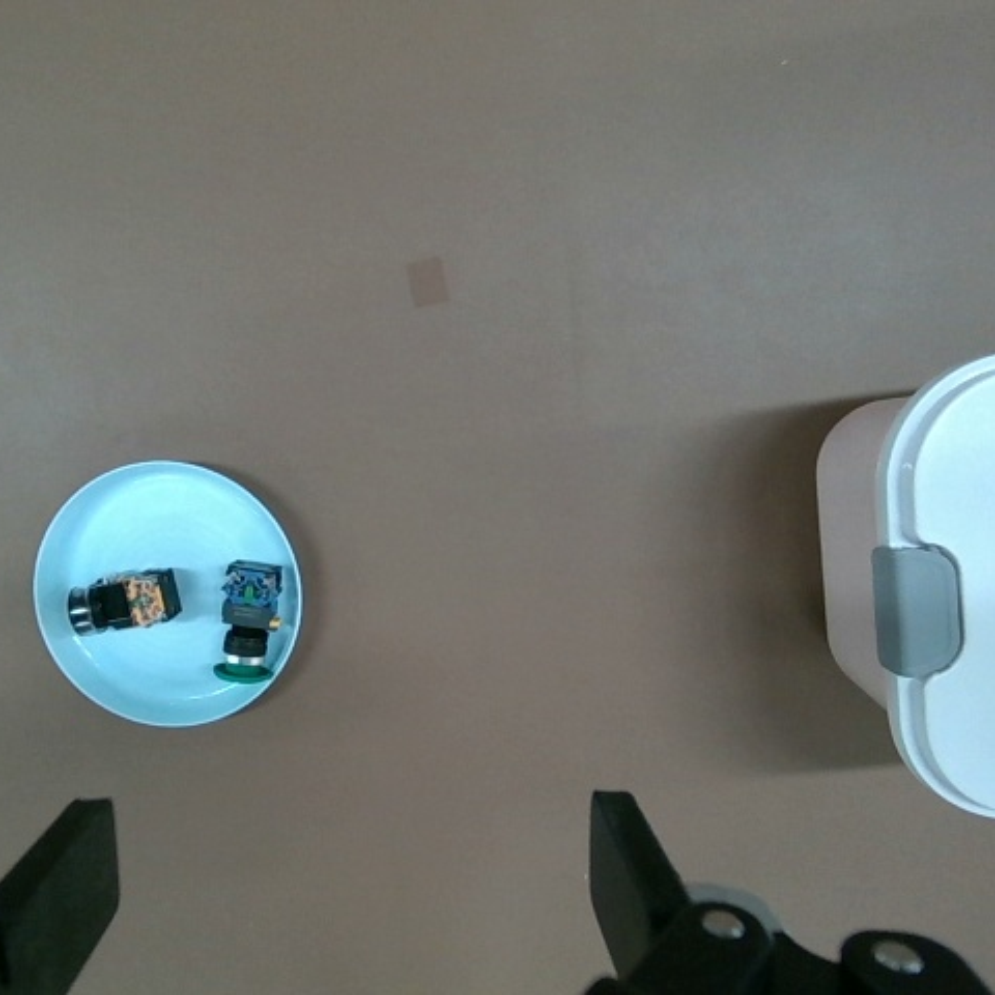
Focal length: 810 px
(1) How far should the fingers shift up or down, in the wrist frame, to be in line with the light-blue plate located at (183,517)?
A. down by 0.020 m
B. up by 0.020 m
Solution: B
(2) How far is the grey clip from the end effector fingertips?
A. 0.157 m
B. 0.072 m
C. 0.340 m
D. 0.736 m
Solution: C
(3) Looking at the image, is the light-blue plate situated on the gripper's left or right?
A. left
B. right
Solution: A
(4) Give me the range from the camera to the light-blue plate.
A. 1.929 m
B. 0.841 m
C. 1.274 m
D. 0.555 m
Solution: D
